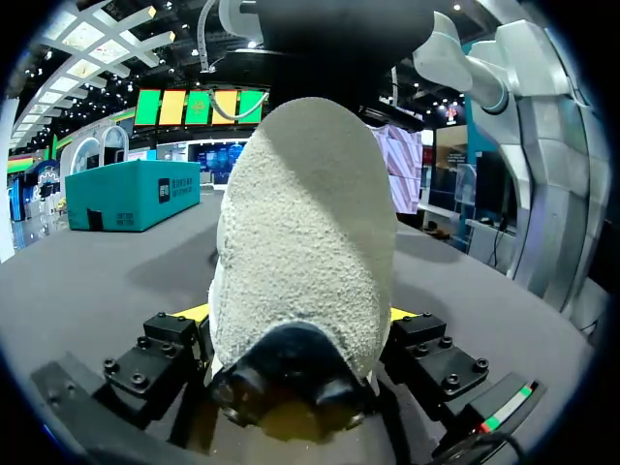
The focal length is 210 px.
1. Checking: how far is the surface at 251,292 from my camera right now? Answer in a sentence.
It's 6.0 cm away.
2. Does the surface at 135,149 sit beyond the 200 cm mark from the camera?
yes
3. If I drew a straight line from the surface at 135,149 to the surface at 145,108, how long would it be? Tell me briefly.
124.2 cm
4. How far away from the viewer does the surface at 431,263 sit? Answer in a sentence.
The camera is 25.7 cm from the surface at 431,263.
5. Judging from the image, how far is the surface at 251,292 from the surface at 334,260? Tell me briefly.
About 2.8 cm, straight-line.
